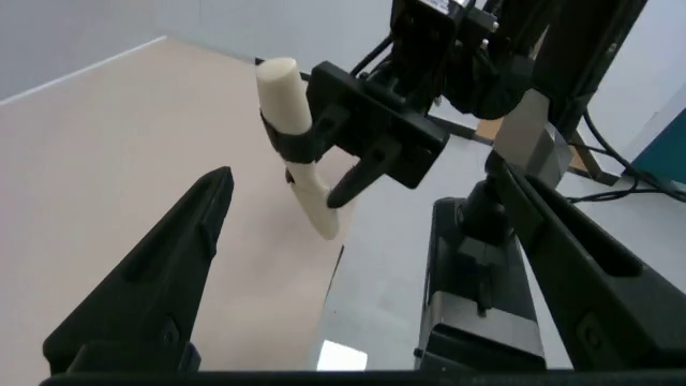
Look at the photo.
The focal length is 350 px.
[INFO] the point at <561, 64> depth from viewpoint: 341 mm
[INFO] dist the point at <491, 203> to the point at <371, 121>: 281 mm
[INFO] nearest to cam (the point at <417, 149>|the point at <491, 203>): The point at <417, 149>
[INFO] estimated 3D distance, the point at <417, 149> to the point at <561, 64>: 198 mm
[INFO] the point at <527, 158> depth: 389 mm
